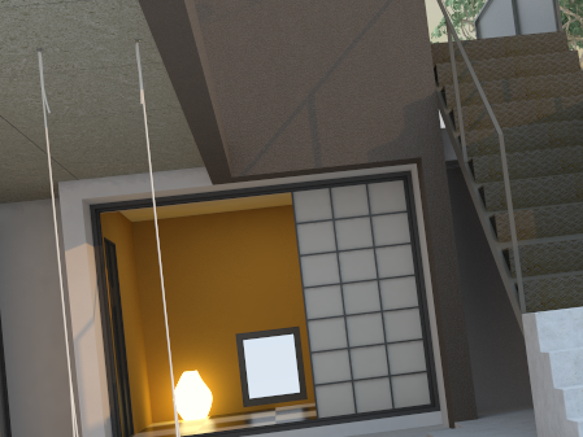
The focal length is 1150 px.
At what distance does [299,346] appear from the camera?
11832 millimetres

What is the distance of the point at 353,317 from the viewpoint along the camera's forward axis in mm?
9179

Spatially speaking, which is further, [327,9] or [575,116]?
[327,9]

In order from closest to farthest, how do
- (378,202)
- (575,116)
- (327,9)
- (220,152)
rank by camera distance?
(220,152) < (575,116) < (327,9) < (378,202)

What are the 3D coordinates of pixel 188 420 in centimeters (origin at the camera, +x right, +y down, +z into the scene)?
(-100, 199, 1138)

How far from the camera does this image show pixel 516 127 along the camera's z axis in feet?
25.7

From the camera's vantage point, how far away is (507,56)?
889 cm

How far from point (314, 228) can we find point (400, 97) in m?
1.35

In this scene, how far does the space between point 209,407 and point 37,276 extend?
2737 mm

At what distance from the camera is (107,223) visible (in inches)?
395

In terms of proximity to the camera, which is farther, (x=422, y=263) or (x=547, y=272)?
(x=422, y=263)

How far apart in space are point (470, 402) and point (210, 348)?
407cm

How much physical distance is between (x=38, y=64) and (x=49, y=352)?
4568 millimetres

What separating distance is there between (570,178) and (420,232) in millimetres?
1962

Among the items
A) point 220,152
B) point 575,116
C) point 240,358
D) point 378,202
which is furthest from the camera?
point 240,358

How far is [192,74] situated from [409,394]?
182 inches

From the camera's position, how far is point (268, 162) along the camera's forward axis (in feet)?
27.9

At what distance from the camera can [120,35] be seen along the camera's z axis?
5.00m

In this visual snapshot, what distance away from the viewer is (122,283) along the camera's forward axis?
34.9ft

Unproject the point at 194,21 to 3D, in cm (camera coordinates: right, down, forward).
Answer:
(-40, -81, 477)

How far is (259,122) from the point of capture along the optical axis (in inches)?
336

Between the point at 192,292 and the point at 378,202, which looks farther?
the point at 192,292

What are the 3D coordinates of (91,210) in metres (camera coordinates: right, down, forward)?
(-1.56, -0.06, 9.13)
